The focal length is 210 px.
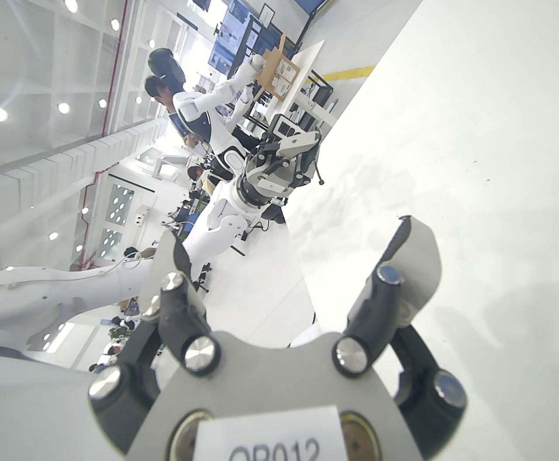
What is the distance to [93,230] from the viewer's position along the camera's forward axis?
4.46 meters

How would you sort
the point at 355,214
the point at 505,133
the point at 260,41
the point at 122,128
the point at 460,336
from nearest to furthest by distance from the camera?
the point at 460,336 < the point at 505,133 < the point at 355,214 < the point at 260,41 < the point at 122,128

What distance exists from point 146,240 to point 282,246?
436.8cm

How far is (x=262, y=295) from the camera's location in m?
2.07

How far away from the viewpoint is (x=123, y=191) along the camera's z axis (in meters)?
4.54

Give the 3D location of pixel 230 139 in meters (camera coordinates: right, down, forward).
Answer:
(-0.427, -0.670, 1.632)

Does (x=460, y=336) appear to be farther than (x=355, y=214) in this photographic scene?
No

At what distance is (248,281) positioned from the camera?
99.05 inches

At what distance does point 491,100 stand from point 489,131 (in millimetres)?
41

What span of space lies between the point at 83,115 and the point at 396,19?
5230mm

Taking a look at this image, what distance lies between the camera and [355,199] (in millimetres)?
342

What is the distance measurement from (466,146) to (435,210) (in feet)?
0.26

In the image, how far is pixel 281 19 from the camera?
12.614ft

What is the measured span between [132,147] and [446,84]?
19.555 ft

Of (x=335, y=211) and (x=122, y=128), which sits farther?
(x=122, y=128)

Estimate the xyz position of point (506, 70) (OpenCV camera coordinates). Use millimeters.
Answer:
(246, -164, 213)

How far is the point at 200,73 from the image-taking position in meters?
4.56

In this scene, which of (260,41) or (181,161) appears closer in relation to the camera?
(260,41)

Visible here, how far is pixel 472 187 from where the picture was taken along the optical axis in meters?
0.20

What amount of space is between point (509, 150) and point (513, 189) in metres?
0.04

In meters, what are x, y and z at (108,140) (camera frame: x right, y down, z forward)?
(-3.632, -1.661, 4.042)

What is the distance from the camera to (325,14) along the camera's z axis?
3.37 m

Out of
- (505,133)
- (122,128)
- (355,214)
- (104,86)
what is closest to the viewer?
(505,133)
